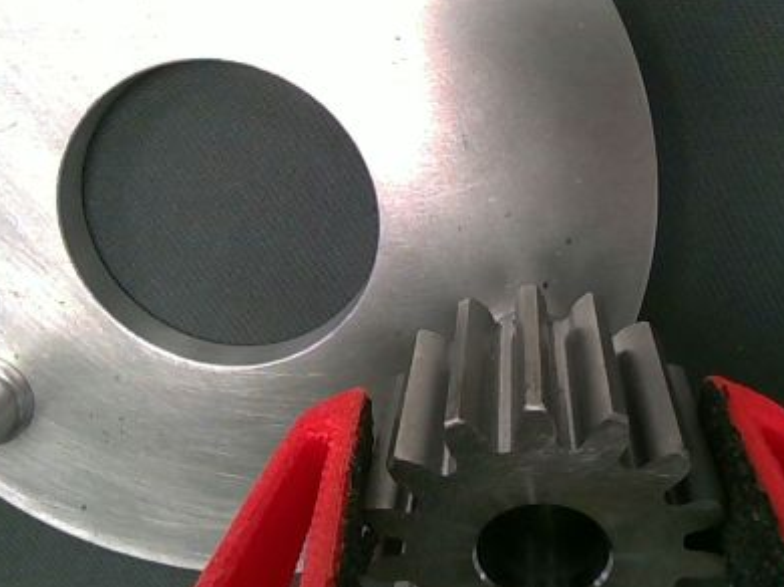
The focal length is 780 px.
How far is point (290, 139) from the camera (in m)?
0.125
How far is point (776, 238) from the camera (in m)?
0.130
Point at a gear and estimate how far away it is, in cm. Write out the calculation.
Pixel: (543, 475)
Opposite edges: (370, 485), (709, 463)
Size in pixels = sqrt((709 - 370)**2 + (485 - 463)**2) = 340 px
Actual size ~ 3.7 cm
Distance = focal length * actual size / size in pixels = 780 * 3.7 / 340 = 8.5 cm
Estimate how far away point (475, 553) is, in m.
0.086
